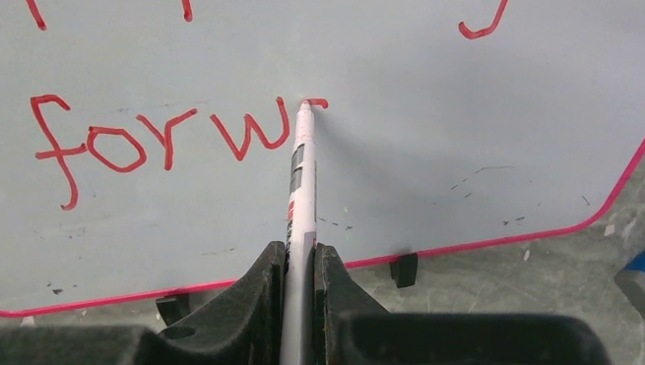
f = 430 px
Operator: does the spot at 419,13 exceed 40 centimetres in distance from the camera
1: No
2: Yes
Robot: 1
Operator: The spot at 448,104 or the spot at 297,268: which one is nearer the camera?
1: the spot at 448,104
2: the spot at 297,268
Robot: 2
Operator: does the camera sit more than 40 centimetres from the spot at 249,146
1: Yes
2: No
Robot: 2
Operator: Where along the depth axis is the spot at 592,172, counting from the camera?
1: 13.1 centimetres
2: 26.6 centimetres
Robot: 2
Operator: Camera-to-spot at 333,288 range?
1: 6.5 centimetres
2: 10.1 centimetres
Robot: 2
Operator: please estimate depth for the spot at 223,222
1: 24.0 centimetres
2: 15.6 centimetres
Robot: 1
